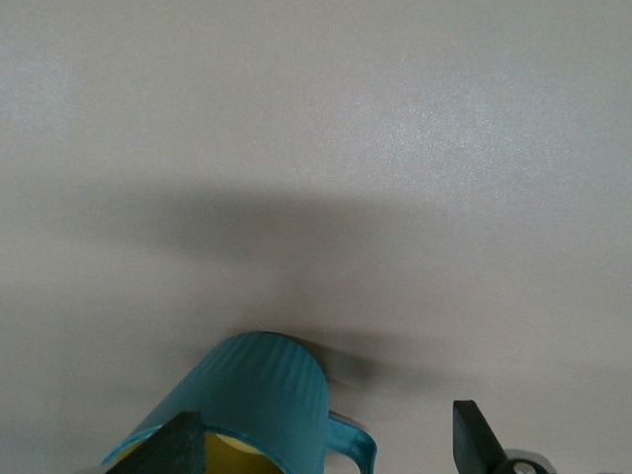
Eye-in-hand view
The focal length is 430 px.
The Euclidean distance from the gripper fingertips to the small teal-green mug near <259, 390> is 3 centimetres.
